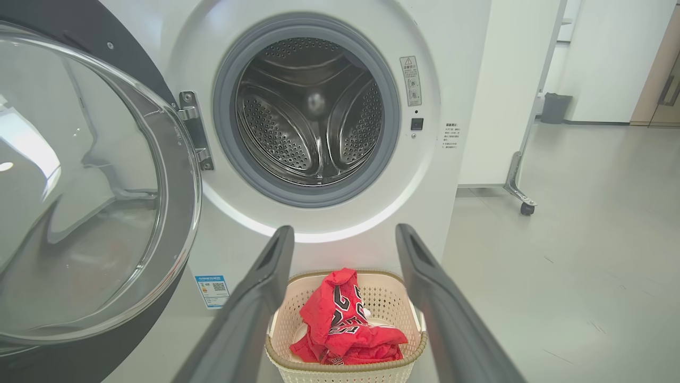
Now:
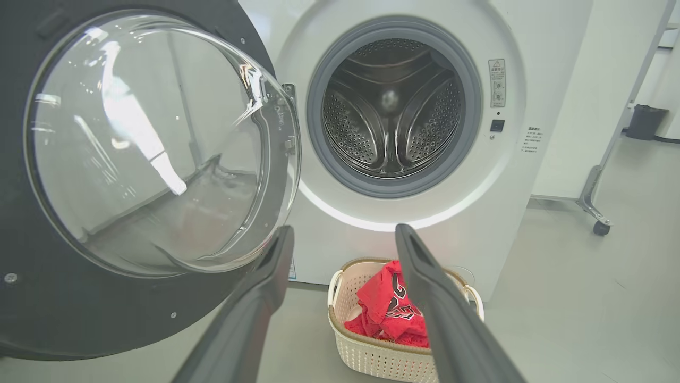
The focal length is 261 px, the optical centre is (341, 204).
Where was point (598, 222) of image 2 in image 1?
[523, 204]
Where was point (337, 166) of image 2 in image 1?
[259, 178]
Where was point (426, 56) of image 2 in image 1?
[344, 55]
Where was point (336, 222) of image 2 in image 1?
[267, 238]
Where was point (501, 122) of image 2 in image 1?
[420, 120]
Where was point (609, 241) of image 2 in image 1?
[536, 221]
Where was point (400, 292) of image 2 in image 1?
[344, 304]
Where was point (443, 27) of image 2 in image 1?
[350, 24]
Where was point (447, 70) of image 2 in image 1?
[362, 69]
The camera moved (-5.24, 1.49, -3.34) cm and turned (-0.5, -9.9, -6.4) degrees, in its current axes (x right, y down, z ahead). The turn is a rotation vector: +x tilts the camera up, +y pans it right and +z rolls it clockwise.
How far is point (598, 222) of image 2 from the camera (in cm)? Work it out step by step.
Match in image 1: (523, 204)
Lens distortion: too large to triangulate
Depth: about 94.7 cm
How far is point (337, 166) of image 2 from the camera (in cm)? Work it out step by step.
Match in image 1: (259, 178)
Lens distortion: small
Corrected for the turn = (259, 178) rotated by (0.5, 9.9, 6.4) degrees = (310, 170)
Shift in x = 310 - 337 = -27 px
Pixels from centre = 310 - 341 = -31 px
Depth = (focal length * move right - pixels from centre * move ahead) / shift = (261 * (-5.24) - (-31) * (-3.34)) / (-27) = (-1367.64 - 103.54) / (-27) = -1471.18 / (-27) = 54.5 cm
